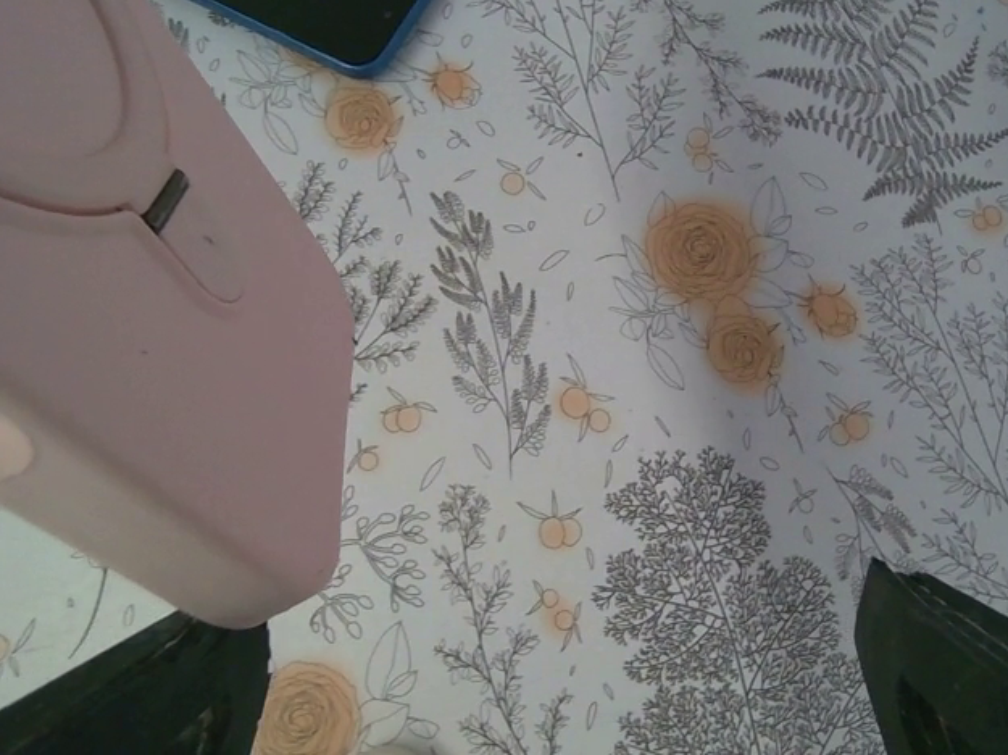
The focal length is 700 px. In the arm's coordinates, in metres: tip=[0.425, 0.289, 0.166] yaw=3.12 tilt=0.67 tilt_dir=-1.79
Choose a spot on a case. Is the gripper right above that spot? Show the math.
Case: at (86, 302)
Going straight down, the gripper lands at: (518, 563)
Error right in the picture ≈ -0.052 m
Error up in the picture ≈ 0.033 m
Picture right, in the arm's axes = (cos(yaw), sin(yaw)) = (cos(3.12), sin(3.12)) = (-1.000, 0.022)
Picture up, in the arm's axes = (-sin(yaw), cos(yaw)) = (-0.022, -1.000)
Move = error right × picture right + error up × picture up = -0.052 × (-1.000, 0.022) + 0.033 × (-0.022, -1.000) = (0.051, -0.034) m
New position = tip + move = (0.425, 0.289) + (0.051, -0.034) = (0.476, 0.255) m
Length of the move = √(0.051² + (-0.034)²) = 0.061 m
Lined up (within 0.02 m)? 0.061 ≥ 0.02, so no
